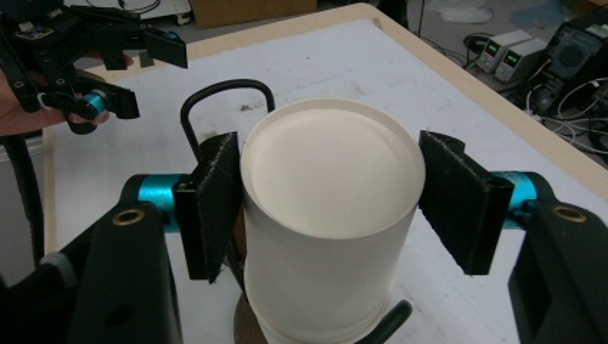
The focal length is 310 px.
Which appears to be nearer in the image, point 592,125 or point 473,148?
point 473,148

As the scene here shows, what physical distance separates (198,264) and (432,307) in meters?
0.236

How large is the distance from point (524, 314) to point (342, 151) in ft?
0.216

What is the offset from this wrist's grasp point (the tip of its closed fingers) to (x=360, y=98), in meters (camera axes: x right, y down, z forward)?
(0.068, -0.106, 0.309)

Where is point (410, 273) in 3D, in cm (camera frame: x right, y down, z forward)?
(9.4, 8.9, 27.2)

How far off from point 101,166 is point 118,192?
0.155 ft

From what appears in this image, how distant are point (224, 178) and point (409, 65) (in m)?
0.452

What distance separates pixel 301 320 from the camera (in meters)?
0.120

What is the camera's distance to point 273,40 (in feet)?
1.676

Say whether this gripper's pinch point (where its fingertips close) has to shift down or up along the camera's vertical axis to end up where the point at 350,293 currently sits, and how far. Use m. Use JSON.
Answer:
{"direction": "down", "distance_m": 0.034}

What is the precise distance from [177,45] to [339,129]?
20.8 centimetres

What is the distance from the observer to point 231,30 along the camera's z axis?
174.3 centimetres

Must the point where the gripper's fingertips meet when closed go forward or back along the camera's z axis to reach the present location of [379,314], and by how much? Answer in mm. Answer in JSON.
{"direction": "forward", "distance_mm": 31}

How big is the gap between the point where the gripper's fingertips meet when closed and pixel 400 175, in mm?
26

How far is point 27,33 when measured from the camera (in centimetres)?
22.4

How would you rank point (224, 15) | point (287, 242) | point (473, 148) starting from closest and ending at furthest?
1. point (287, 242)
2. point (473, 148)
3. point (224, 15)

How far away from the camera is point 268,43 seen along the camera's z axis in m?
0.505

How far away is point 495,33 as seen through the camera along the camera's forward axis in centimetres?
188.0

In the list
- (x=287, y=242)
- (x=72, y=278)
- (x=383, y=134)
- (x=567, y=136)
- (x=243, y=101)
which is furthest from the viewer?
(x=567, y=136)

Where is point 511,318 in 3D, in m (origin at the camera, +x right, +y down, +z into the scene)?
(0.168, 0.119, 0.250)

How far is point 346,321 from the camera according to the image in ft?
0.401

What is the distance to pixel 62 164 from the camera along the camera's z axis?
1.133 ft

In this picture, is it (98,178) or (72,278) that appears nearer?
(72,278)

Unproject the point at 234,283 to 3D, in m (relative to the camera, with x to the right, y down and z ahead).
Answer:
(-0.059, 0.095, 0.264)

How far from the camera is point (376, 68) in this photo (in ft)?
1.530

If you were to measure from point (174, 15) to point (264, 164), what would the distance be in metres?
1.974

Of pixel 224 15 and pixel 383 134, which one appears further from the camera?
pixel 224 15
